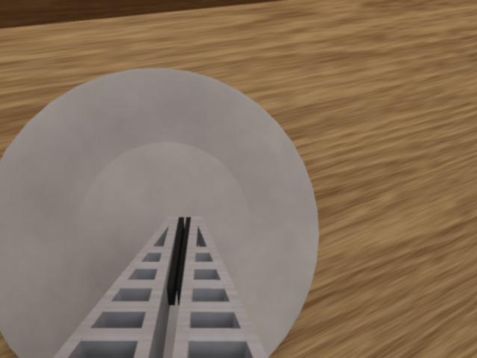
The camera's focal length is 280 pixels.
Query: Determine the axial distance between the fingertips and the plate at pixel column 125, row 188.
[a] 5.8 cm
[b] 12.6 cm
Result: [a]
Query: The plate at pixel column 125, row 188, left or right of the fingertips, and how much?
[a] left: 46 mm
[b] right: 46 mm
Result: [a]
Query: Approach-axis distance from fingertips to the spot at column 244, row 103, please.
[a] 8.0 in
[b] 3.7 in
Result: [b]
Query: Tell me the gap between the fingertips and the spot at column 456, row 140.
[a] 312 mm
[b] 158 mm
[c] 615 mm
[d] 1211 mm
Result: [a]
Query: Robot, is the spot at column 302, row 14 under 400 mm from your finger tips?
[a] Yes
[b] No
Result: [a]
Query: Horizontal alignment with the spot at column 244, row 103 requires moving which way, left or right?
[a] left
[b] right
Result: [b]
